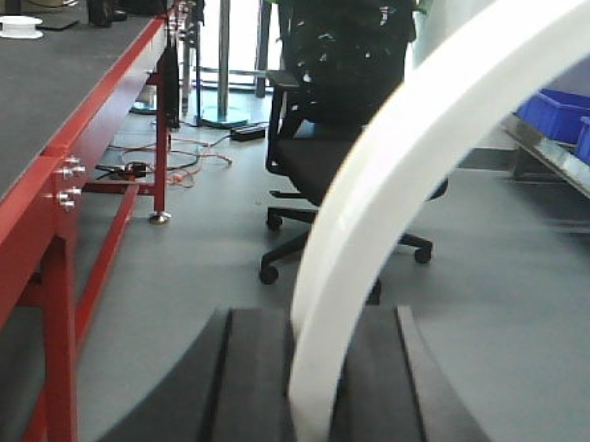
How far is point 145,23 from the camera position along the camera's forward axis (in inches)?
75.70

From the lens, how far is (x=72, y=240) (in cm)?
102.1

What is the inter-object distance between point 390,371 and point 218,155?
2.97 m

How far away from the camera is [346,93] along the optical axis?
7.341 ft

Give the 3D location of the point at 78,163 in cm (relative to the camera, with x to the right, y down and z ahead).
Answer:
(-31.6, -8.5, 99.0)

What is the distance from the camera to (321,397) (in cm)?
8.8

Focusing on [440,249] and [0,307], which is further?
[440,249]

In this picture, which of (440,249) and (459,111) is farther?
(440,249)

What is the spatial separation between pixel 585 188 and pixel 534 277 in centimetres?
36.2

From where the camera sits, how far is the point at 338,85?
2.23 metres

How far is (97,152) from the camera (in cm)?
112.4

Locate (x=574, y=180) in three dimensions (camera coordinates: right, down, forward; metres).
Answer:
(0.998, -0.147, 2.418)

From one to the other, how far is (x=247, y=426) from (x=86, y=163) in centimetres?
103.1

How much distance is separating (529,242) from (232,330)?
2.60m

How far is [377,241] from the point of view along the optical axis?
84 mm

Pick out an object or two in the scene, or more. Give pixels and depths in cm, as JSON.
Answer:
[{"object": "flat curved white strip", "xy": [450, 101], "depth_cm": 8.0}]

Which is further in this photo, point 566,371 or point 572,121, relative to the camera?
point 572,121

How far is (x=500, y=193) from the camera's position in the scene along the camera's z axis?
2.95m
